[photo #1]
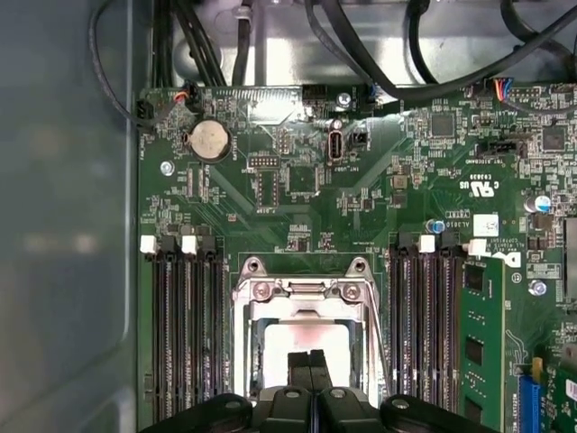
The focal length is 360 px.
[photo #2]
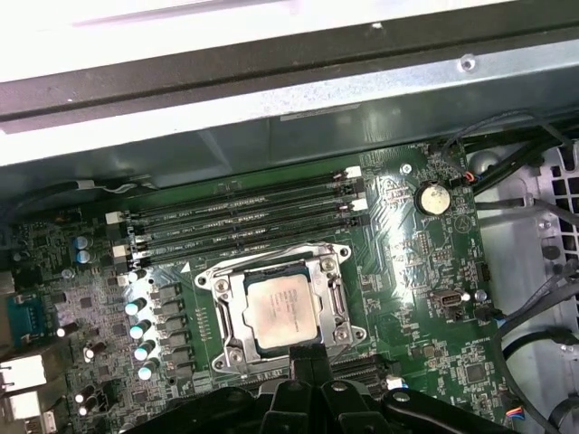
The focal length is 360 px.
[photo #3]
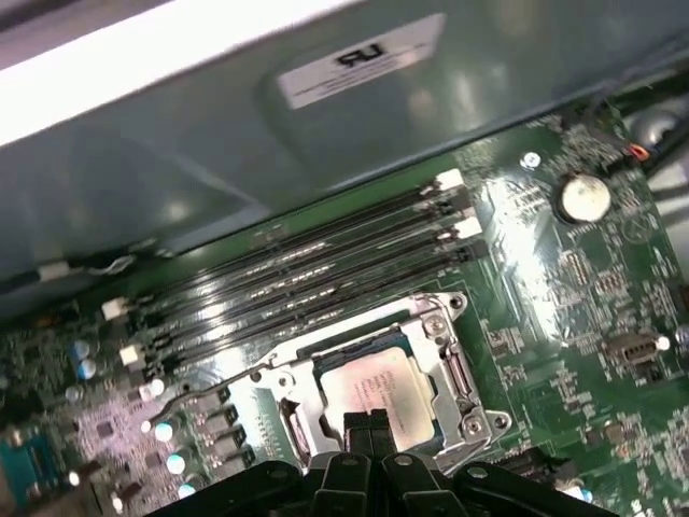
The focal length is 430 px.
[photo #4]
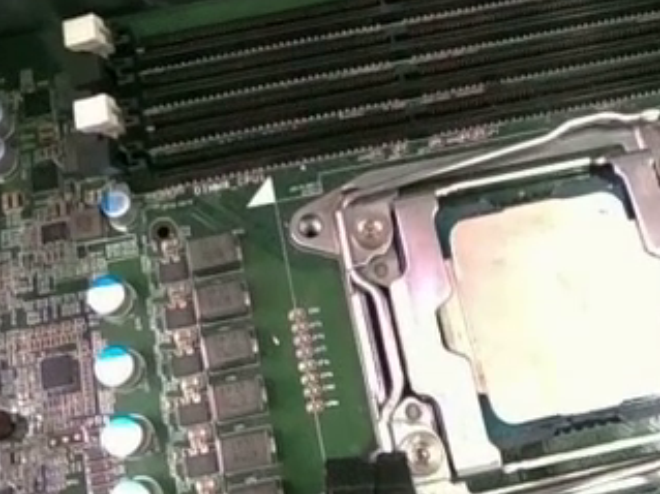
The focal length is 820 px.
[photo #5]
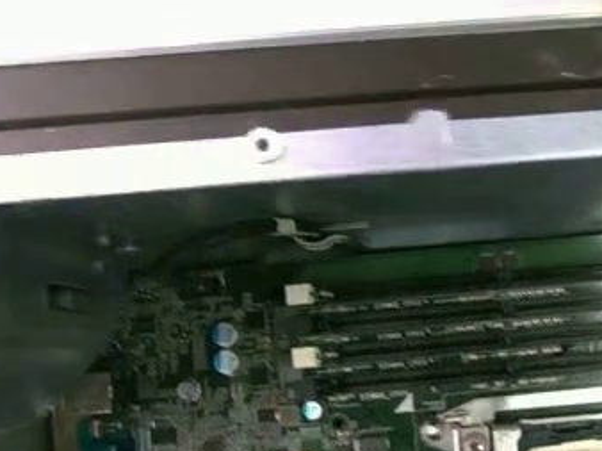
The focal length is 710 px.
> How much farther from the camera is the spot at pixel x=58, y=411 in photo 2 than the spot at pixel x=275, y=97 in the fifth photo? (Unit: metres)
0.116 m.
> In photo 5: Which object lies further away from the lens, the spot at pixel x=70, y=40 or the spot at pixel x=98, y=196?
The spot at pixel x=70, y=40.
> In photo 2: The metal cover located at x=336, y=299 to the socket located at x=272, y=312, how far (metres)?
0.042 m.
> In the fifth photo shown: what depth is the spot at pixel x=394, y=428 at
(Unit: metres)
0.233 m.
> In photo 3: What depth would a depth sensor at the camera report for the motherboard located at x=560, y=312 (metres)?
0.185 m.
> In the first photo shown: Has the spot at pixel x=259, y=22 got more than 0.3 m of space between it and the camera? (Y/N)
N.
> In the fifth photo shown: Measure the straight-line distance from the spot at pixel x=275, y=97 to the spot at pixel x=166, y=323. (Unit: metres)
0.161 m.
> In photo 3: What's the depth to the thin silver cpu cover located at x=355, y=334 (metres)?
0.186 m.
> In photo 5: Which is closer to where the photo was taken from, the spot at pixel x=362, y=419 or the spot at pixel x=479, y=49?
The spot at pixel x=479, y=49.
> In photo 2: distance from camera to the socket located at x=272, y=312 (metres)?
0.227 m.
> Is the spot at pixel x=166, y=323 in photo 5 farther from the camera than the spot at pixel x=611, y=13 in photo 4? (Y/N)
Y.
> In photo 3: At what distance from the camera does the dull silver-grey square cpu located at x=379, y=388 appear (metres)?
0.180 m.
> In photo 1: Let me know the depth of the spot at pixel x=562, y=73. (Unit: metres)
0.198 m.
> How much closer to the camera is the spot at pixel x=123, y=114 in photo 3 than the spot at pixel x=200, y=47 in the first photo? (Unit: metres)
0.133 m.
